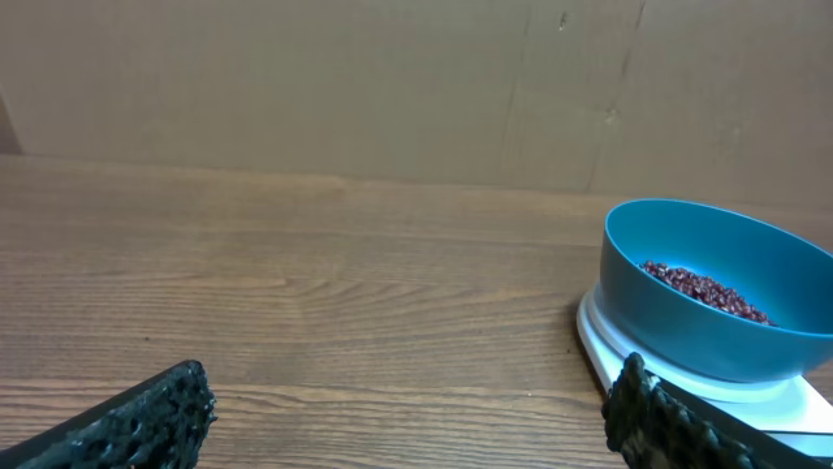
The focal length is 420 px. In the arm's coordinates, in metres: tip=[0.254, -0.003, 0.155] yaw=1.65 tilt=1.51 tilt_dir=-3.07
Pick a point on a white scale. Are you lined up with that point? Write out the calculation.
White scale: pixel (612, 358)
Spot straight below the gripper: below the picture
Error right in the picture: about 0.158 m
Error up in the picture: about 0.158 m
Picture right, in the arm's axes = (cos(yaw), sin(yaw)) = (cos(1.65), sin(1.65)) = (-0.079, 0.997)
Picture up, in the arm's axes = (-sin(yaw), cos(yaw)) = (-0.997, -0.079)
Move = error right * picture right + error up * picture up = 0.158 * (-0.079, 0.997) + 0.158 * (-0.997, -0.079) = (-0.170, 0.145) m
Goal = tip + move = (0.254, -0.003) + (-0.170, 0.145) = (0.084, 0.142) m
Length of the move = sqrt((-0.170)^2 + 0.145^2) = 0.223 m
Lined up (within 0.02 m)? 0.223 >= 0.02, so no
